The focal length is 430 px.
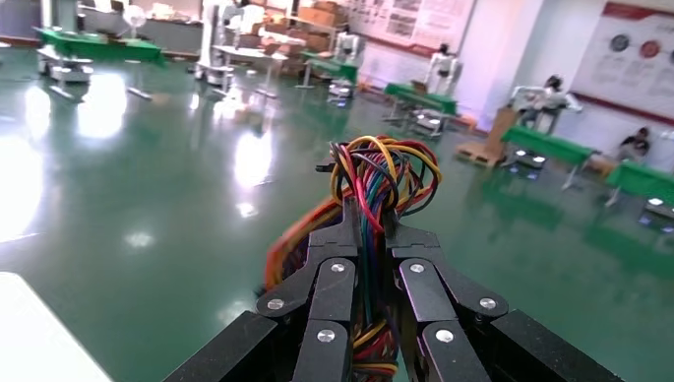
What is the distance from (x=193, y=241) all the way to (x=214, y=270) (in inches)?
11.75

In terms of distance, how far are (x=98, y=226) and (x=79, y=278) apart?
18.71 inches

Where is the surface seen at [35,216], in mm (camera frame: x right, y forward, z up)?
(-1684, 2390, -142)

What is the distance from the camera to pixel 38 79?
4587mm

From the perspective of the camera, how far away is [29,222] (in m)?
2.325

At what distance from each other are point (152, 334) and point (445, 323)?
6.580ft

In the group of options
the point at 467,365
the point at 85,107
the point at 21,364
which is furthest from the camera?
the point at 85,107

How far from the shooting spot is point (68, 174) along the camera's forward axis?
2899 mm

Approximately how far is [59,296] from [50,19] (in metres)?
3.890

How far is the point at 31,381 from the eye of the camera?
0.742m

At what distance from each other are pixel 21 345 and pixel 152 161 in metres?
2.750

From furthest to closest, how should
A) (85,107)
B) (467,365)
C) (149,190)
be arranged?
(85,107) > (149,190) > (467,365)

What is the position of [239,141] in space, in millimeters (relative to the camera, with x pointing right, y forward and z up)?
(-959, 4263, 485)

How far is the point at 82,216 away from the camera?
2.490 m

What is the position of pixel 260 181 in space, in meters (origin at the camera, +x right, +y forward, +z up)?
(-0.623, 3.504, 0.073)

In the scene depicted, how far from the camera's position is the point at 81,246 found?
2.244 meters

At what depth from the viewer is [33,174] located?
279.6 cm

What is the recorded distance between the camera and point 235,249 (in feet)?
8.329

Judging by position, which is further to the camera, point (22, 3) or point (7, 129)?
point (22, 3)

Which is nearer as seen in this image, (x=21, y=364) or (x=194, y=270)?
(x=21, y=364)

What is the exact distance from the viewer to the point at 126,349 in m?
1.726

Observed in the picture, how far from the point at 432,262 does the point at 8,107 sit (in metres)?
4.626
